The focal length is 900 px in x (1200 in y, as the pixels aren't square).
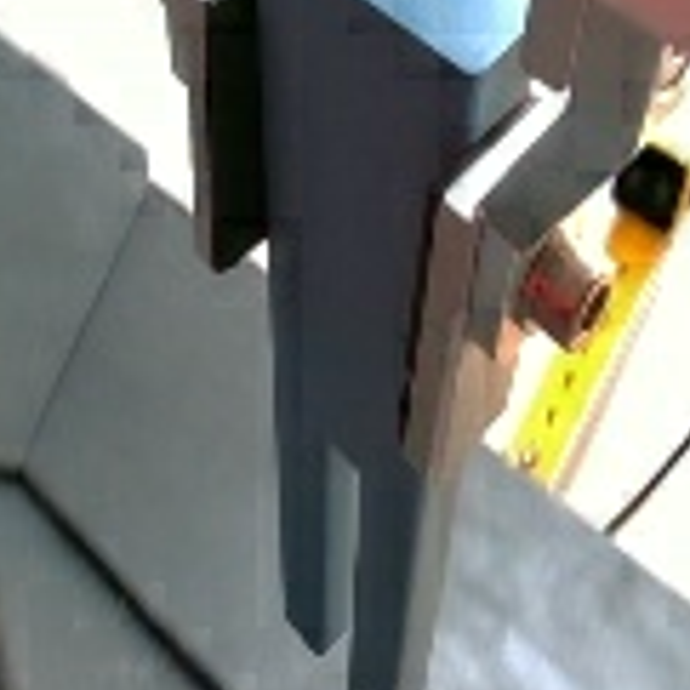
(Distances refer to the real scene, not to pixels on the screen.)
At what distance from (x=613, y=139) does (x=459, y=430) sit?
0.040 meters

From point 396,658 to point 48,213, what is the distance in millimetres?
414

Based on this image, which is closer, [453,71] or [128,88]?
[453,71]

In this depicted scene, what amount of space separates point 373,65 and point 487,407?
4.0cm

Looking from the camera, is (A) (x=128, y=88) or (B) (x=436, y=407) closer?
(B) (x=436, y=407)

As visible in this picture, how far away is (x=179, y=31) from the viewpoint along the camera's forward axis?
0.135 m

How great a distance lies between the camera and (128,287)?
1.888 ft

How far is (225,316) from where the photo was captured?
56.4 cm

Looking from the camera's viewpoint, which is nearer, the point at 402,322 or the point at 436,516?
the point at 402,322

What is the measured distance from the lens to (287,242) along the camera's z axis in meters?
0.154

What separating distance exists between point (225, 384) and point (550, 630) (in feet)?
0.701

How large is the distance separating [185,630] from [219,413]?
4.48 inches

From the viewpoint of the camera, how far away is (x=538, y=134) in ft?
0.372

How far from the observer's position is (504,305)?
0.377 ft

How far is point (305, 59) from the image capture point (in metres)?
0.132

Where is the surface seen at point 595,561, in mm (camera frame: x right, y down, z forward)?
(133, 87, 478)

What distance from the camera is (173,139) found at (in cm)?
88.7

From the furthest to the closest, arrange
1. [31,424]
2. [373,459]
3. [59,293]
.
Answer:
[59,293] > [31,424] > [373,459]

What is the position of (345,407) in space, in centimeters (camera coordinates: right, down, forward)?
(0.0, 0.9, 16.7)

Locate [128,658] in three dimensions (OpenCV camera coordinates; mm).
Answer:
(-102, 110, 405)

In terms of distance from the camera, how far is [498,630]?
17.60 inches

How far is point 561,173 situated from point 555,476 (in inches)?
18.66

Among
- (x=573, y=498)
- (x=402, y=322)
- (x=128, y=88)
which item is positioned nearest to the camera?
(x=402, y=322)
